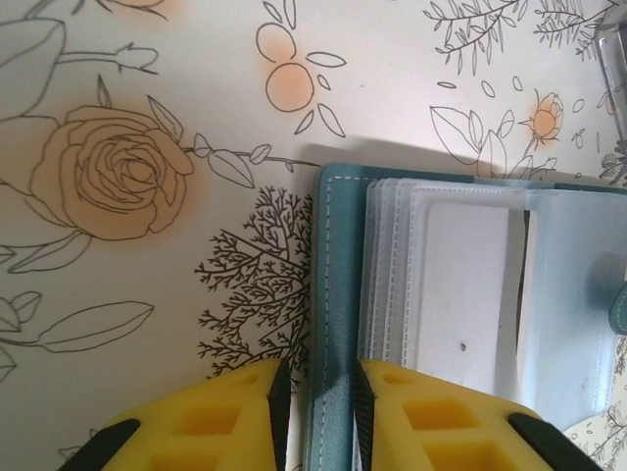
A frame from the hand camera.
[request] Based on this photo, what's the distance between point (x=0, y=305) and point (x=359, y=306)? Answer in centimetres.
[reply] 7.5
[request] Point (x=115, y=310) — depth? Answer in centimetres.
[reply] 7.8
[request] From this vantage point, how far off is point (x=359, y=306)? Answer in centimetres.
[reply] 9.9
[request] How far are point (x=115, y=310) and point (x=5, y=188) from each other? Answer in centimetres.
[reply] 2.9
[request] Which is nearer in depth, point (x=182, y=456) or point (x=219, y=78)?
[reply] point (x=182, y=456)
